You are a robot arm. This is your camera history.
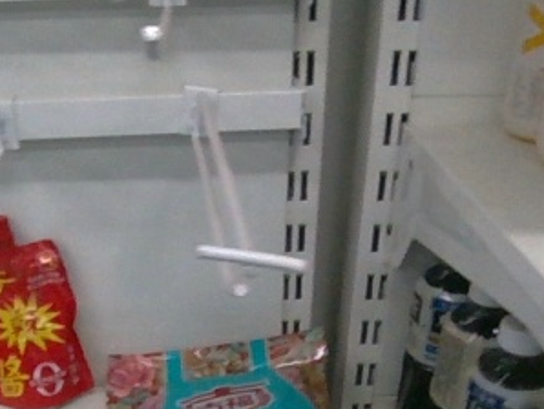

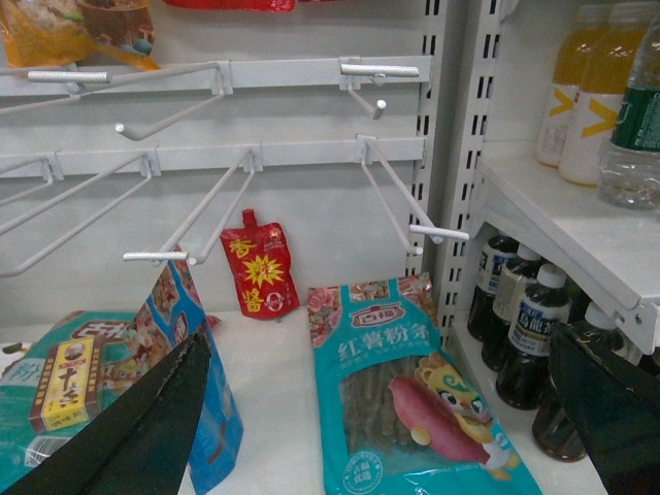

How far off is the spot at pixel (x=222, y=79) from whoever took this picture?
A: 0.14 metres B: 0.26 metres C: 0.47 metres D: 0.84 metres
C
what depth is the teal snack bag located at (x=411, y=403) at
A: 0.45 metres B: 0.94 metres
A
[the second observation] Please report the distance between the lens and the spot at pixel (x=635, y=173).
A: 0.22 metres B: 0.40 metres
B
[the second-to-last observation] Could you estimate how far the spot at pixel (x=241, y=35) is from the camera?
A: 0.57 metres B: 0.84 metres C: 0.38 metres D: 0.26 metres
A
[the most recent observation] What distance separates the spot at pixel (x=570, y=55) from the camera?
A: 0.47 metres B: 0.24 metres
A
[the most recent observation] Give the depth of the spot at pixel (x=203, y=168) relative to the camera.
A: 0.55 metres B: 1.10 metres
A
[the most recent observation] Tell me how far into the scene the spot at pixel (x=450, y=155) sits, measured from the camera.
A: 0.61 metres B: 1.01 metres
A
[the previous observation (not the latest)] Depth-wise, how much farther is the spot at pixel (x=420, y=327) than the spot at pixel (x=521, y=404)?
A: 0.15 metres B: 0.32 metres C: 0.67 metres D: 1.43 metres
A
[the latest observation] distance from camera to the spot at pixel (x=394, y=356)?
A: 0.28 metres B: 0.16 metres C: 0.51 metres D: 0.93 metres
C
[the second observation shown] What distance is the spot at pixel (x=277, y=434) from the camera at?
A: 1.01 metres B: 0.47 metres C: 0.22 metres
B
